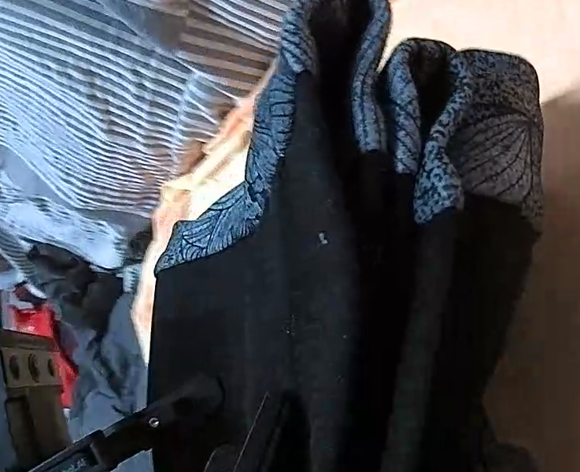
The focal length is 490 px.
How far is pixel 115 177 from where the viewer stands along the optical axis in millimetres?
590

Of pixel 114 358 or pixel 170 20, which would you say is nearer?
pixel 170 20

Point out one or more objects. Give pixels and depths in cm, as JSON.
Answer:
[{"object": "striped duvet", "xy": [12, 61], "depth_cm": 43.0}]

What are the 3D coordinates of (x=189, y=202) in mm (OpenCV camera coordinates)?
(-124, -41, 590)

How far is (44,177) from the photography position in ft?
2.122

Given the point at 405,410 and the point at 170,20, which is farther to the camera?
the point at 170,20

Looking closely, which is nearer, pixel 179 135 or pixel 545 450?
pixel 545 450

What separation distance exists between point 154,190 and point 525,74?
569 millimetres

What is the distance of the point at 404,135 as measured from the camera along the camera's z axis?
0.100 meters

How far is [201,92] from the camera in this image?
429mm

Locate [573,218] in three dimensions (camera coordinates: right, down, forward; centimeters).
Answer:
(10.9, -0.9, 16.6)

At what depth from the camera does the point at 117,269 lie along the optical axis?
922 millimetres

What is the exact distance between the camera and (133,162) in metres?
0.554

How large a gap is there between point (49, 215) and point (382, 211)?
2.599 ft

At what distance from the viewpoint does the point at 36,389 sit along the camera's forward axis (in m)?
0.242

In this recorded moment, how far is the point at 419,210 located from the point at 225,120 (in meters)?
0.395

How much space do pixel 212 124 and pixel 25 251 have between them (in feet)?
2.404

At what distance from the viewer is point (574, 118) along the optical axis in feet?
0.552
